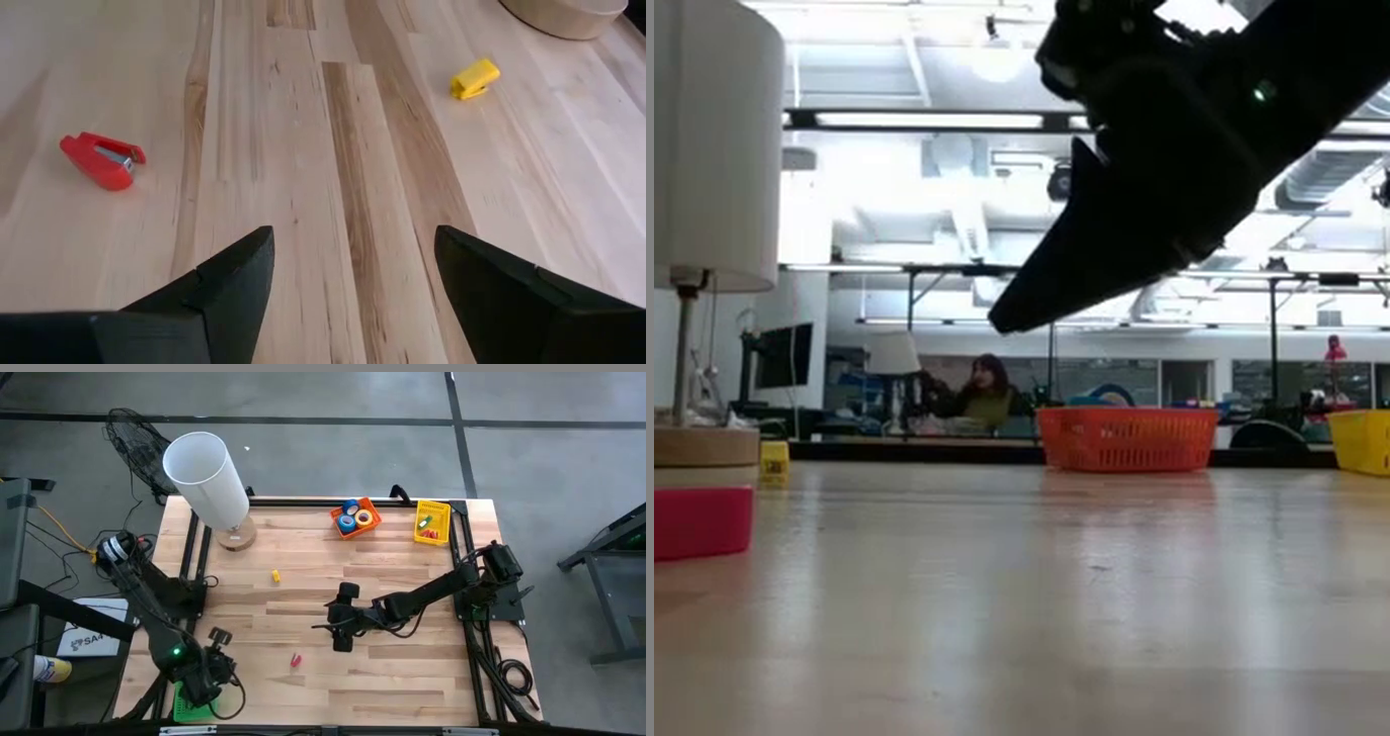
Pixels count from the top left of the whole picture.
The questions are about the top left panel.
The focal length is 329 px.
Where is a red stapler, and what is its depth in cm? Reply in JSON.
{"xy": [100, 160], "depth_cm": 17.8}
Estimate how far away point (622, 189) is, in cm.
26.0
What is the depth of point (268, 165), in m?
0.214
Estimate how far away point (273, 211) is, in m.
0.199
